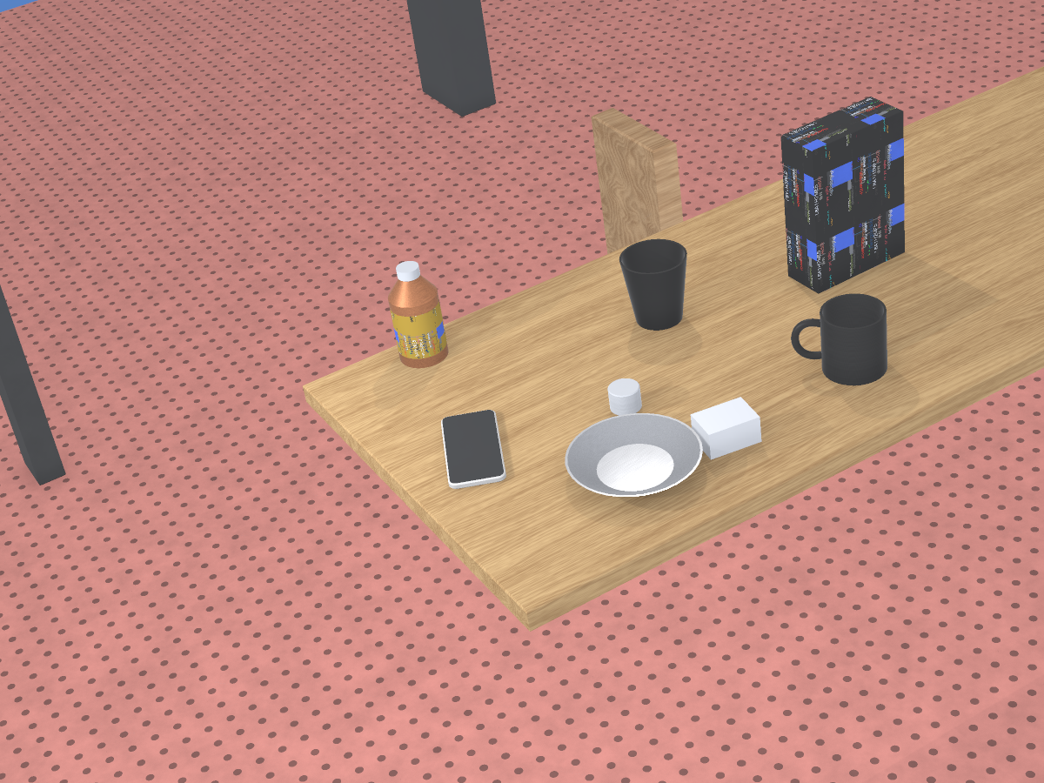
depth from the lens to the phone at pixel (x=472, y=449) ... 7.2 ft.
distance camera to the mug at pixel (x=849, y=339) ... 7.1 ft.
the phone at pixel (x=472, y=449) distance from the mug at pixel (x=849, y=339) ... 1.6 ft.
